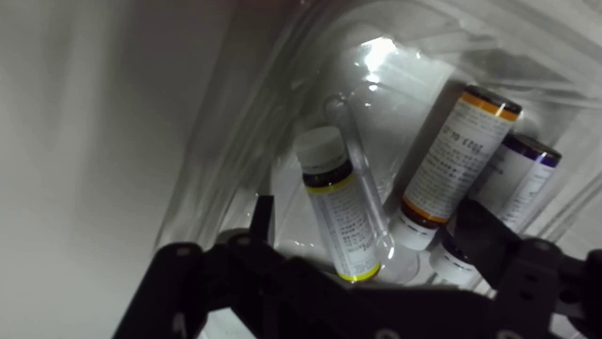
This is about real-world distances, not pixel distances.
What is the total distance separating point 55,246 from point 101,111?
8.7cm

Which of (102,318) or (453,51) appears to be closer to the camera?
(453,51)

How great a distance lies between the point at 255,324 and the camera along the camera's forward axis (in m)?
0.11

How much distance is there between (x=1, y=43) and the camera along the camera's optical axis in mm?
149

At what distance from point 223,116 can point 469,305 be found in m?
0.12

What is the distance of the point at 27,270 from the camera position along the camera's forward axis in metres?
0.20

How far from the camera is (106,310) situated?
0.21 metres

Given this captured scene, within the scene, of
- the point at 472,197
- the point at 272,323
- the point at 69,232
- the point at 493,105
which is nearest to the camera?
the point at 272,323

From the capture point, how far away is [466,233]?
0.15m

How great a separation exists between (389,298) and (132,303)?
0.217ft

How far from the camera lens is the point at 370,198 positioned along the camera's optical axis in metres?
0.18

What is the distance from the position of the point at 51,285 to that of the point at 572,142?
0.29 m

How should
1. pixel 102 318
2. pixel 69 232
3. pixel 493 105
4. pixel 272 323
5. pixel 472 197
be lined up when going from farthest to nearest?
pixel 102 318
pixel 69 232
pixel 472 197
pixel 493 105
pixel 272 323

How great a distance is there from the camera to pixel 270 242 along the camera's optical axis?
0.464 ft

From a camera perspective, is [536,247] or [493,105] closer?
[536,247]

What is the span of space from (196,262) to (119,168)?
9.6 cm

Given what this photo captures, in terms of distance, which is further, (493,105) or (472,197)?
(472,197)

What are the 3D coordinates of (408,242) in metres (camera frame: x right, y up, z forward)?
(0.054, -0.037, 0.177)

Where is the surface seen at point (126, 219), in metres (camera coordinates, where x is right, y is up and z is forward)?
(-0.095, -0.026, 0.186)

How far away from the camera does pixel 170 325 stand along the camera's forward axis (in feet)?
0.26

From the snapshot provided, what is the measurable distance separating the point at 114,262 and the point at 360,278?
13.9 cm

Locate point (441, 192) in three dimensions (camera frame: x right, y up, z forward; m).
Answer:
(0.065, -0.010, 0.162)

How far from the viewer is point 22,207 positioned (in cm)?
18.1
